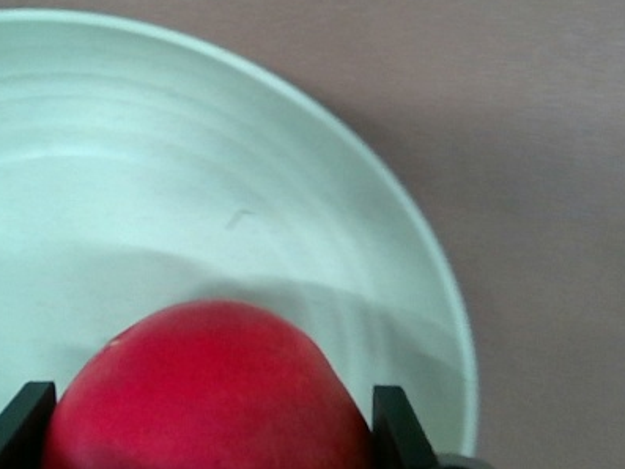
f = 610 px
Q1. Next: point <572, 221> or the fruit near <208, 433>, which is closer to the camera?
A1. The fruit near <208, 433>, I think.

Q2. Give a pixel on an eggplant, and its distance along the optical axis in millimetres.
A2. There isn't an eggplant in this view.

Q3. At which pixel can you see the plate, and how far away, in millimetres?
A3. <66, 181>, 169 millimeters

